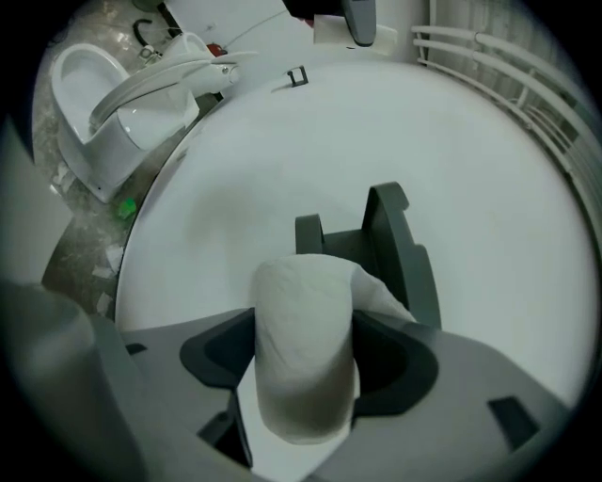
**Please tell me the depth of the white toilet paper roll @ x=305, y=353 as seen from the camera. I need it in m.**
Approximately 0.066 m.

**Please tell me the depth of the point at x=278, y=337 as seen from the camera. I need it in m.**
Approximately 0.070 m.

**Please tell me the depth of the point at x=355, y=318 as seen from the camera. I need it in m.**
Approximately 0.077 m.

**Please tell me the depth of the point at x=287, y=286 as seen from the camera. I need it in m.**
Approximately 0.077 m.

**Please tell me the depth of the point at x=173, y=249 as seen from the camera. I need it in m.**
Approximately 0.252 m.

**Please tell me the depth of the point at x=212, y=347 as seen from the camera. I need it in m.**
Approximately 0.044 m.

